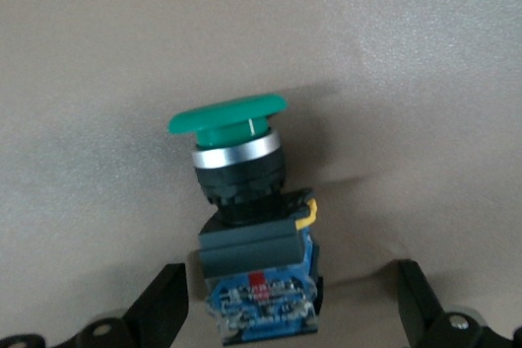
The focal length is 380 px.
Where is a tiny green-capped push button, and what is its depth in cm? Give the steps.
Pixel: (234, 121)
Endpoints: (224, 101), (233, 145)
Apparent size = √((233 − 224)² + (145 − 101)²) = 45 px
True size ≈ 1.4 cm
Depth = focal length × true size / apparent size = 380 × 1.4 / 45 = 11.8 cm
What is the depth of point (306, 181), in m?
0.144
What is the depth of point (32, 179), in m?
0.149
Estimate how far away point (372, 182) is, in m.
0.142
